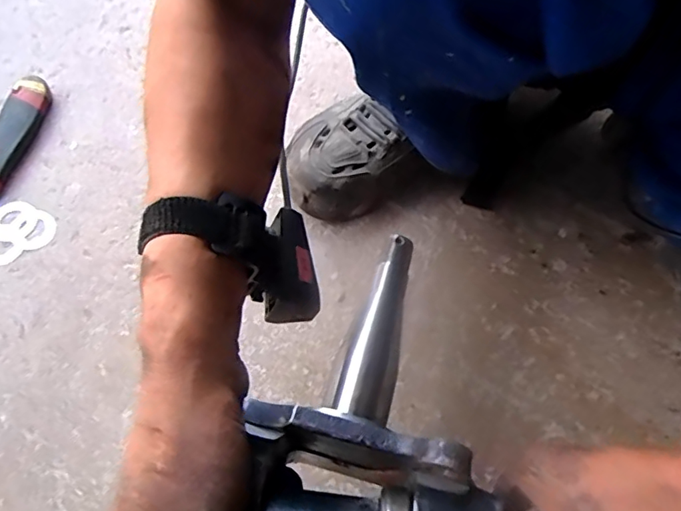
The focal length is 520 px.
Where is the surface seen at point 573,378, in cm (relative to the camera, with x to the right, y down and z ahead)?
(20.3, 10.7, 45.7)

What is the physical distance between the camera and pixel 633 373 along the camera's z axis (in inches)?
18.16

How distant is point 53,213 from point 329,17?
0.39 meters

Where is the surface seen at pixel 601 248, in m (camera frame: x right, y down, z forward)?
(0.257, -0.007, 0.519)

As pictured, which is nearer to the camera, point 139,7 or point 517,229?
point 517,229

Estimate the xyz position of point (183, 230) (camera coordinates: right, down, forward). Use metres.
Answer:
(-0.080, -0.013, 0.265)

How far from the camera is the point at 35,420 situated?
0.41 metres

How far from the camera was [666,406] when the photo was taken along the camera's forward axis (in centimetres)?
45.1

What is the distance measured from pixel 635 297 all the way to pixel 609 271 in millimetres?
33

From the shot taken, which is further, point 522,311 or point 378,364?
point 522,311

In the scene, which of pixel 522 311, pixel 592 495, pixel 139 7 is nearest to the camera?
pixel 592 495

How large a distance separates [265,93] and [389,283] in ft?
0.47

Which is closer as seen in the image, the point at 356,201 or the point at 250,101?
the point at 250,101

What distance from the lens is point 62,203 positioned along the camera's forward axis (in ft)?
1.62

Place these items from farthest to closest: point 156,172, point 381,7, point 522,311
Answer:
point 522,311
point 156,172
point 381,7

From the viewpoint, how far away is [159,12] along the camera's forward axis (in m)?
0.30

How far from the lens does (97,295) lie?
46.0 cm

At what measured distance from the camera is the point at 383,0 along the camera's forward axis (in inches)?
7.03

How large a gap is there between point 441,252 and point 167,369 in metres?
0.32

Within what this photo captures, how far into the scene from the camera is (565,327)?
478 mm

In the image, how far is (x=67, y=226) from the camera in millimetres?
485

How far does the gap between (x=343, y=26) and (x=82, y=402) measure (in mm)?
363

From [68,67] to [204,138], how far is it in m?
0.40
